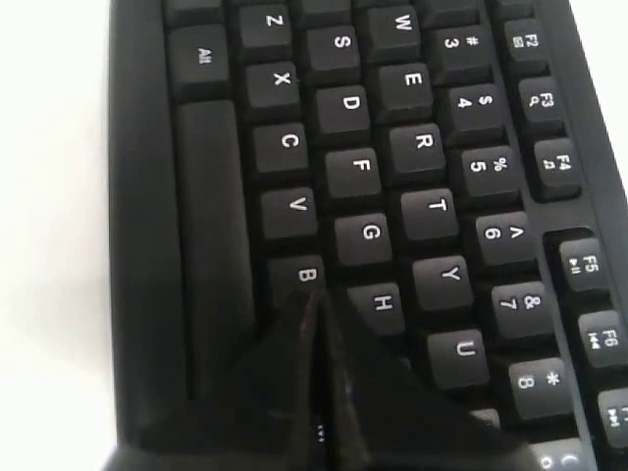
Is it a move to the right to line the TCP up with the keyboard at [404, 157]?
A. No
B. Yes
B
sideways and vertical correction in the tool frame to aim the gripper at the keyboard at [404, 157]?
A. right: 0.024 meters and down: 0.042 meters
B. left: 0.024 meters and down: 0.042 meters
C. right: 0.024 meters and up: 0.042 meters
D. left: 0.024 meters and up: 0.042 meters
C
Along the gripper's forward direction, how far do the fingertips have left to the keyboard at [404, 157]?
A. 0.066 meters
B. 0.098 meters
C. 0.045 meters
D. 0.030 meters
D
